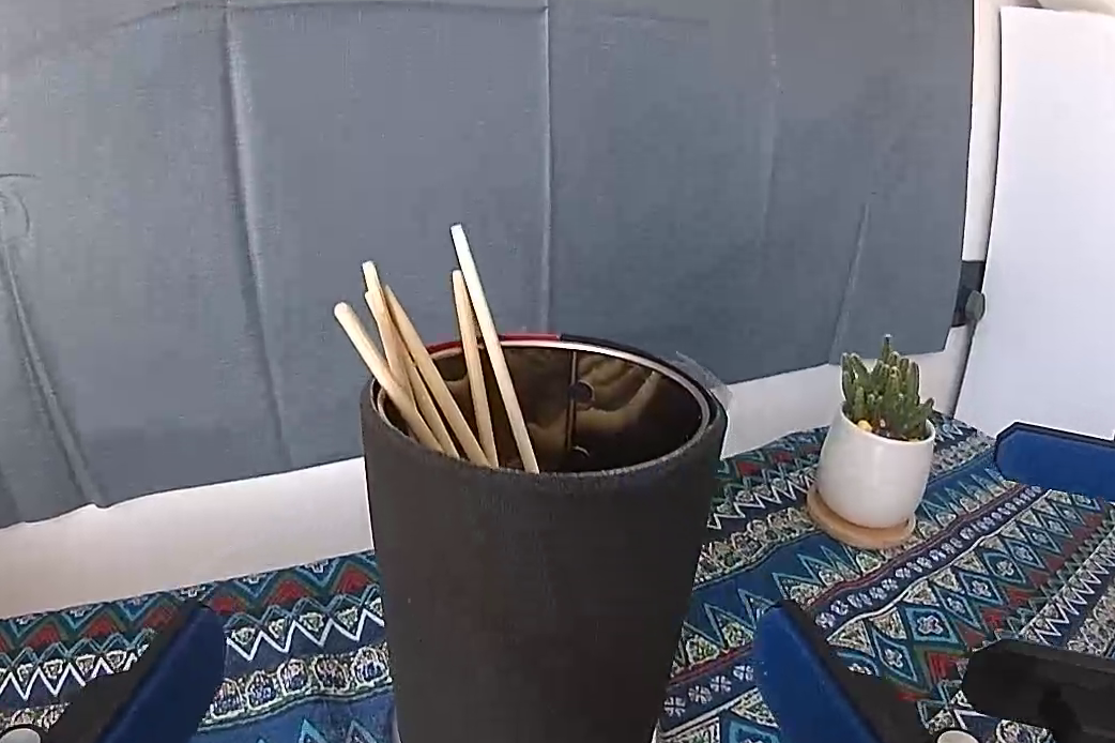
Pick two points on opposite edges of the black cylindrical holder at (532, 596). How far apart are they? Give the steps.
True span ≈ 9.4 cm
Edge pixels: (383, 608), (692, 580)
Span in pixels = sqrt((692 - 383)^2 + (608 - 580)^2) = 310 px
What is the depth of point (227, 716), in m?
0.266
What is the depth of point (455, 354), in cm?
22.7
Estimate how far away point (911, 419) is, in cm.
36.1
